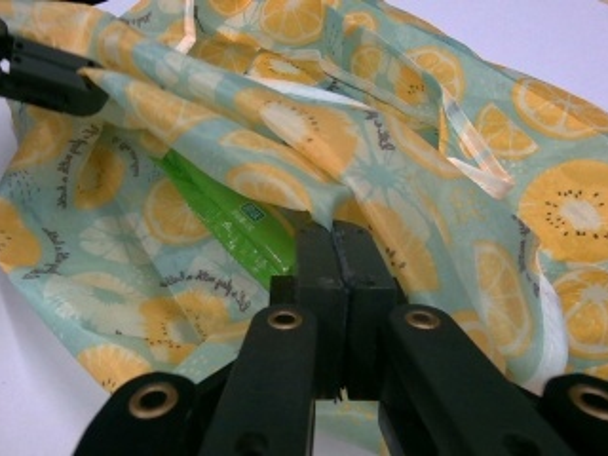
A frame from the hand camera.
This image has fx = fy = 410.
The camera is separated from the spot at <230, 221> by 199 mm.
The camera is separated from the spot at <31, 426> by 168 mm.
The camera is separated from the green packet at pixel <236, 223> by 197 mm.
The camera is separated from the spot at <158, 189> by 220 mm.
The camera is separated from the spot at <4, 118> by 267 mm.
The camera is separated from the spot at <312, 40> by 245 mm.
In this image, the depth of the spot at <475, 73> is roughly 212 mm.
The spot at <576, 342> lies at roughly 160 mm from the camera.
